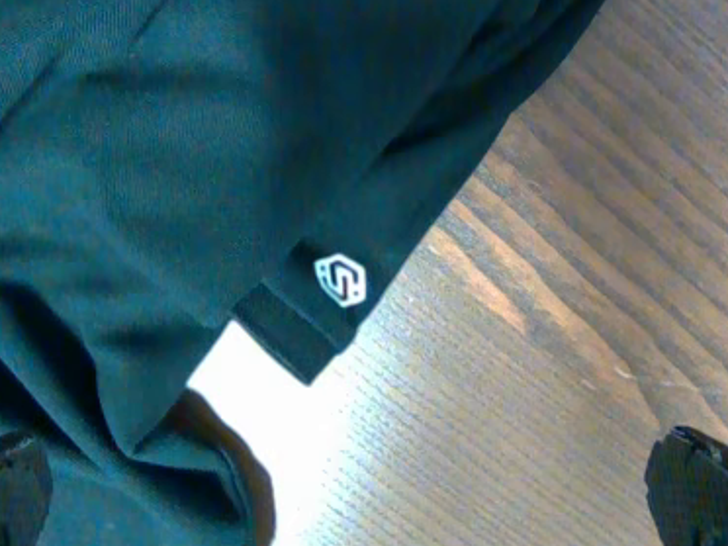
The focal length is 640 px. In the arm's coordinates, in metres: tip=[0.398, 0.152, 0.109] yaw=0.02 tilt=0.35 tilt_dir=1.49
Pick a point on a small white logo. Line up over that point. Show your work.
Small white logo: at (339, 274)
Spot straight below the gripper: (335, 309)
Error right in the image ~ 0.001 m
Error up in the image ~ 0.010 m
Image right, in the arm's axes = (cos(yaw), sin(yaw)) = (cos(0.02), sin(0.02)) = (1.000, 0.020)
Image up, in the arm's axes = (-sin(yaw), cos(yaw)) = (-0.020, 1.000)
Move = error right * image right + error up * image up = 0.001 * (1.000, 0.020) + 0.010 * (-0.020, 1.000) = (0.001, 0.010) m
New position = tip + move = (0.398, 0.152) + (0.001, 0.010) = (0.399, 0.162) m
Distance to move = sqrt(0.001**2 + 0.010**2) = 0.010 m
Already lined up (within 0.02 m)? 0.010 < 0.02, so yes
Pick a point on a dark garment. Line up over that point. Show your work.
Dark garment: at (96, 100)
Spot straight below the gripper: (335, 309)
Error right in the image ~ -0.068 m
Error up in the image ~ 0.062 m
Image right, in the arm's axes = (cos(yaw), sin(yaw)) = (cos(0.02), sin(0.02)) = (1.000, 0.020)
Image up, in the arm's axes = (-sin(yaw), cos(yaw)) = (-0.020, 1.000)
Move = error right * image right + error up * image up = -0.068 * (1.000, 0.020) + 0.062 * (-0.020, 1.000) = (-0.069, 0.061) m
New position = tip + move = (0.398, 0.152) + (-0.069, 0.061) = (0.329, 0.213) m
Distance to move = sqrt((-0.069)**2 + 0.061**2) = 0.092 m
Already lined up (within 0.02 m)? 0.092 >= 0.02, so no
